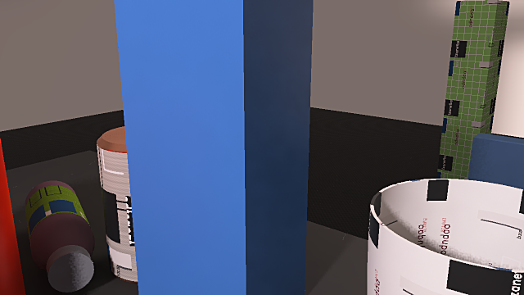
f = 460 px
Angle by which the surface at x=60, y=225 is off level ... 20 deg
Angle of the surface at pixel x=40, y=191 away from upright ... 68 deg
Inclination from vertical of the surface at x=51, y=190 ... 89 deg
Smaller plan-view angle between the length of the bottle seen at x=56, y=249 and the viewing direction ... 29 deg
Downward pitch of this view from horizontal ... 16 deg
